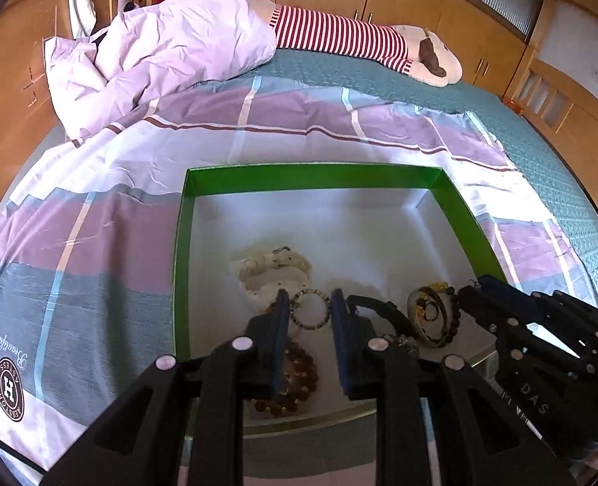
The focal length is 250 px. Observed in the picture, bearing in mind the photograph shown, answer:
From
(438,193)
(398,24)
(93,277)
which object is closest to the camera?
(93,277)

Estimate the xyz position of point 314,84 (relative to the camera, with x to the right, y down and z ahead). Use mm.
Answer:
(34, -376, 516)

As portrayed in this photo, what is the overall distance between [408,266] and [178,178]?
0.30 m

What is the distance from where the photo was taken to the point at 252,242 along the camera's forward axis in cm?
25.4

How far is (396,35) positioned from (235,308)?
1042 millimetres

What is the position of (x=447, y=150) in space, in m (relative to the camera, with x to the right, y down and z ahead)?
(0.288, -0.178, 0.408)

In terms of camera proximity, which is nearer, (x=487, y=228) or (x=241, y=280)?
(x=241, y=280)

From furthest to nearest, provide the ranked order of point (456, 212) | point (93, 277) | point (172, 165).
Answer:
point (172, 165)
point (456, 212)
point (93, 277)

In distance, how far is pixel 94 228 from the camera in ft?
0.76

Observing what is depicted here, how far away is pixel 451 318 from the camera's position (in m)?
0.23

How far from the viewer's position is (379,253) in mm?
266

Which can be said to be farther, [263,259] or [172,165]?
[172,165]

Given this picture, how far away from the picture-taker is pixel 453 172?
37.7 cm

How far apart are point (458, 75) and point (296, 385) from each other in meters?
1.19

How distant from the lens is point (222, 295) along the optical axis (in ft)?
0.72

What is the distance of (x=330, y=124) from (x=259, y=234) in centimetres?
25.7

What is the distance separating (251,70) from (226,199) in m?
0.49

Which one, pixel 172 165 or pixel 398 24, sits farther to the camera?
pixel 398 24

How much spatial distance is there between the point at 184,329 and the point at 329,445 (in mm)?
147

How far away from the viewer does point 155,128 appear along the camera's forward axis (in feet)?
1.10

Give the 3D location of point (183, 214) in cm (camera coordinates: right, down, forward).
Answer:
(-9.0, -2.1, 18.1)

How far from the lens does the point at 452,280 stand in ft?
0.83

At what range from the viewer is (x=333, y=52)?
713 mm
